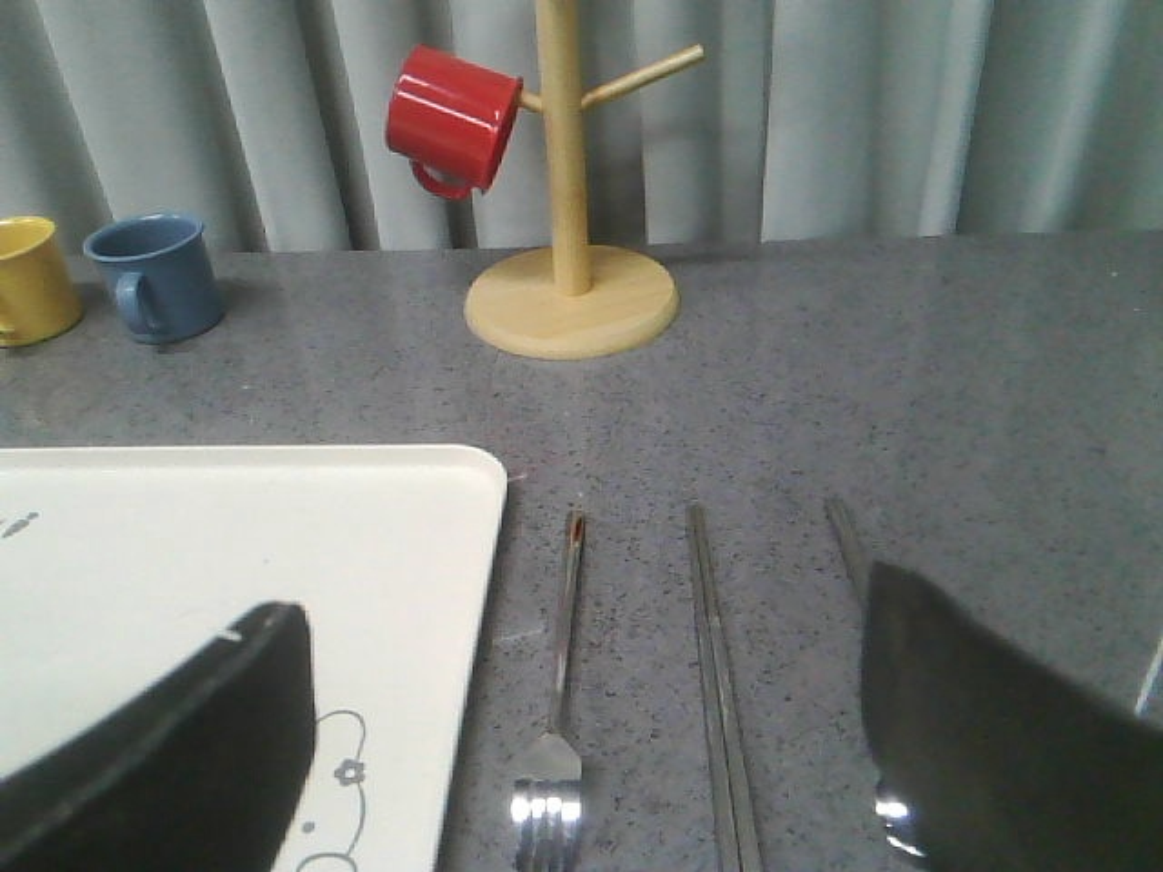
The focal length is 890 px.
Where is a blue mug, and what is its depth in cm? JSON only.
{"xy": [151, 258], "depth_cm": 57.6}
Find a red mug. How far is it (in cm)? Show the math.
Position in the image: (449, 108)
Edges: (389, 106), (504, 145)
Span in pixels = √((504 - 389)² + (145 - 106)²) = 121 px
Physical span ≈ 7.0 cm
Depth = focal length · physical span / span in pixels = 890 · 7.0 / 121 = 51.5 cm
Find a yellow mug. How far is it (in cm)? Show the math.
Position in the image: (39, 298)
Edges: (41, 218), (41, 340)
Span in pixels = 340 - 218 = 122 px
Physical span ≈ 8.6 cm
Depth = focal length · physical span / span in pixels = 890 · 8.6 / 122 = 62.7 cm
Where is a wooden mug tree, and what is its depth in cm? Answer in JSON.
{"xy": [571, 300], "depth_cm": 60.9}
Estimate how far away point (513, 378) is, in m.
0.56
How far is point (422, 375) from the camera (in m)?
0.56
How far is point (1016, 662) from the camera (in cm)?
9.1
